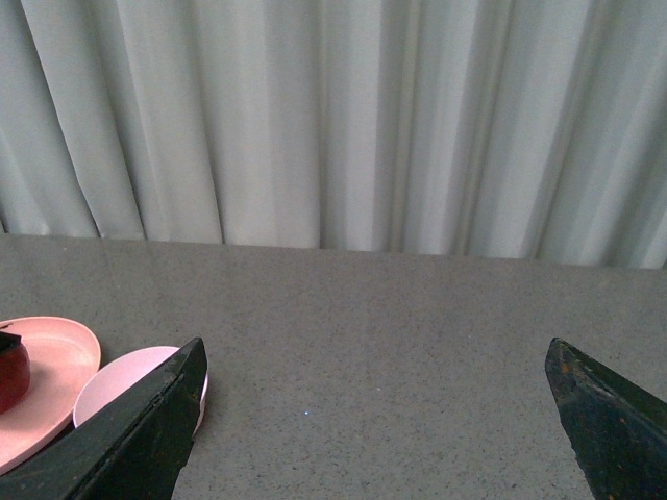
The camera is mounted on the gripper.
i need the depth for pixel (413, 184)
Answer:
I'd estimate 70.4 centimeters.
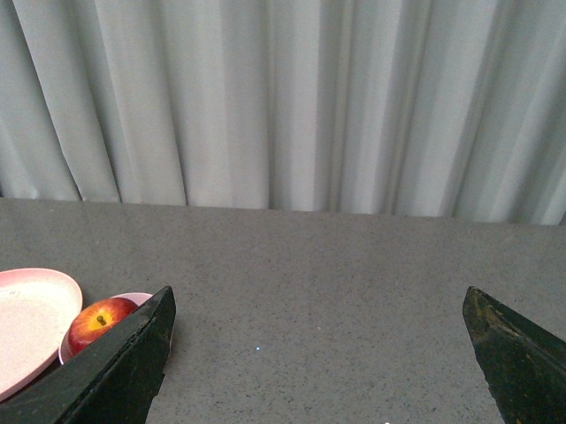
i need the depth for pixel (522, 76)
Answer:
I'd estimate 59.4 centimeters.
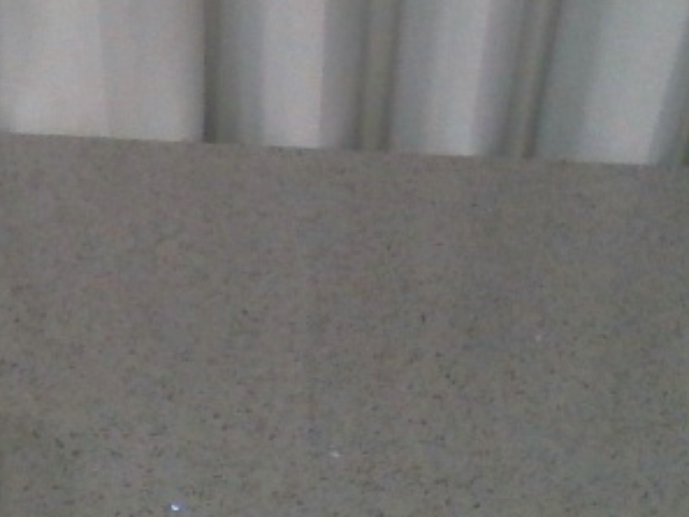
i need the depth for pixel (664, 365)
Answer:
I'd estimate 55.2 centimeters.
